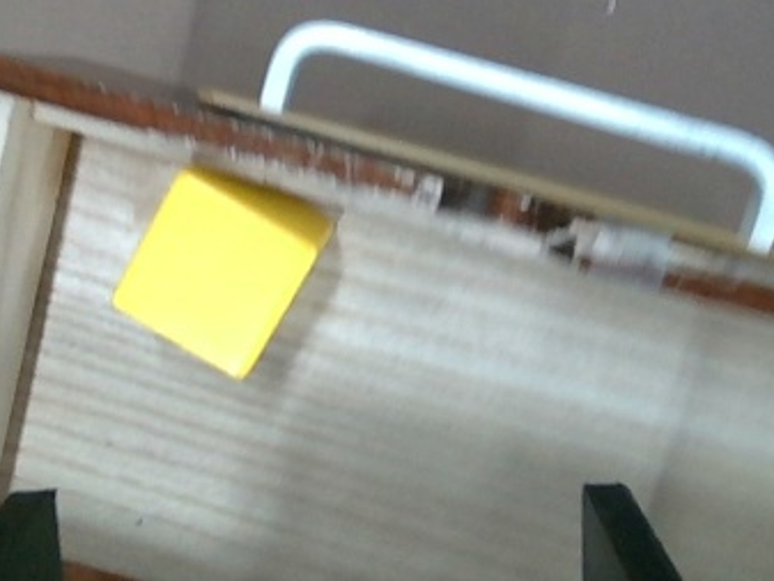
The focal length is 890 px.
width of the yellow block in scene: 4.8 cm
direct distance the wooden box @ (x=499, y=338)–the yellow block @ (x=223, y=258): 10.7 cm
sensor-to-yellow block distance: 26.9 cm
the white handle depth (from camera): 27.6 cm
